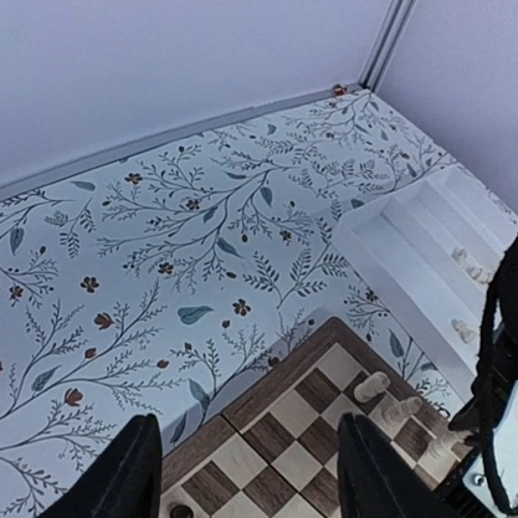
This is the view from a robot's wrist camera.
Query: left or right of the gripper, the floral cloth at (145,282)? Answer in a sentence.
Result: To reach the floral cloth at (145,282), the hand has to go left.
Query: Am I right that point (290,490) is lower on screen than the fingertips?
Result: Yes.
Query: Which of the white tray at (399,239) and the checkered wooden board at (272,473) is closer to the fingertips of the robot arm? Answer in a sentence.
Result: Relative to the fingertips, the closer of the white tray at (399,239) and the checkered wooden board at (272,473) is the checkered wooden board.
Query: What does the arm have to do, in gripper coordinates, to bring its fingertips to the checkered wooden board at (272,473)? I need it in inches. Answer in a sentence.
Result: The hand-frame displacement from the fingertips to the checkered wooden board at (272,473) is 0.7 inches to the right, 7.7 inches down and 4.0 inches forward.
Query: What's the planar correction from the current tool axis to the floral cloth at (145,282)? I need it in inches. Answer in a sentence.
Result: The sideways and vertical offset from the gripper's axis to the floral cloth at (145,282) is 3.8 inches to the left and 5.1 inches down.
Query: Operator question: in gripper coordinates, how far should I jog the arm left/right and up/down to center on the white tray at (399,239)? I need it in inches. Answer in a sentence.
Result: The sideways and vertical offset from the gripper's axis to the white tray at (399,239) is 7.1 inches to the right and 5.8 inches down.
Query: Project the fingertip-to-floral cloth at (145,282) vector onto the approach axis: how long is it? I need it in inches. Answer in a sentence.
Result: The forward distance from the fingertips along the gripper's axis to the floral cloth at (145,282) is 10.2 inches.
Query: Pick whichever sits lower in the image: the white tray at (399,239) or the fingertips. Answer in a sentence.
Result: In the image, the fingertips appear lower than the white tray at (399,239).
